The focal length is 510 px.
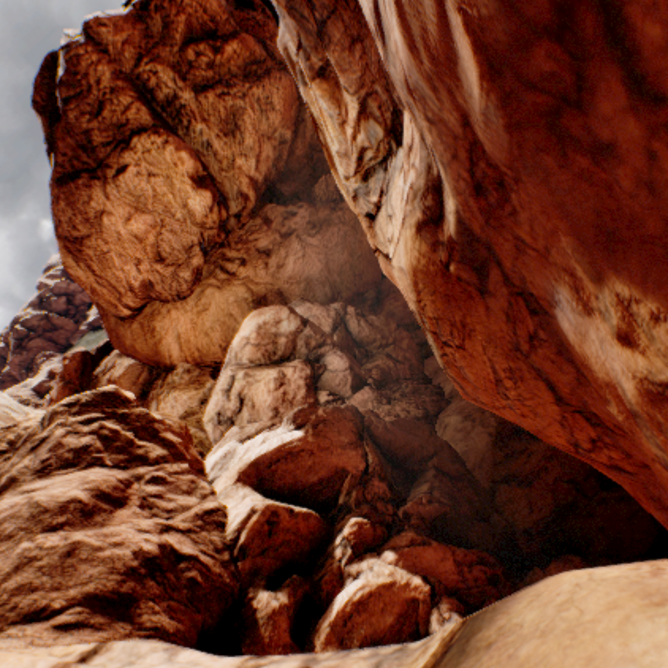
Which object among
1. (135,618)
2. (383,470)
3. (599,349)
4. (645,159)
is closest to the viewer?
(645,159)

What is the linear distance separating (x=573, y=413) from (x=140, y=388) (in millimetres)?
41301

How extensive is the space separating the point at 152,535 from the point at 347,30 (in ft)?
49.8

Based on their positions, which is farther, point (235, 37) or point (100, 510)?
point (235, 37)

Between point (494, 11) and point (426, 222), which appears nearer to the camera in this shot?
point (494, 11)

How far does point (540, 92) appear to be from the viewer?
4.82 m

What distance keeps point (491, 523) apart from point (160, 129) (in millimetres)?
28034

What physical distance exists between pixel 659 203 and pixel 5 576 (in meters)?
17.9

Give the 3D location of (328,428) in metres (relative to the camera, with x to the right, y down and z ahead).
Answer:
(-0.18, 3.91, 20.43)

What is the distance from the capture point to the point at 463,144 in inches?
301

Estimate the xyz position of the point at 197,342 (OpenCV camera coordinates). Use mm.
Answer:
(-10339, 879, 39879)

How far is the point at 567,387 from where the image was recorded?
862 centimetres

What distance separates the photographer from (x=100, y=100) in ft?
107

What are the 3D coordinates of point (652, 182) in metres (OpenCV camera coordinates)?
(2.85, -1.33, 4.47)

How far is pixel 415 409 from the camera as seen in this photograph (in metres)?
30.8

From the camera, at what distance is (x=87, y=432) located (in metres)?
21.1

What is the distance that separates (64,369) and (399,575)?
41581 millimetres

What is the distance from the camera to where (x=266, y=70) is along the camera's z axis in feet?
108

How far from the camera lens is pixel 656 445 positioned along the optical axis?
21.7 ft

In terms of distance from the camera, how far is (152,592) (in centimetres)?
1443

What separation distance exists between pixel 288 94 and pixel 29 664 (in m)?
34.1

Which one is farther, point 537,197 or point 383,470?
point 383,470

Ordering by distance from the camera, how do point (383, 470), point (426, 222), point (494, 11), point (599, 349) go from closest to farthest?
point (494, 11)
point (599, 349)
point (426, 222)
point (383, 470)
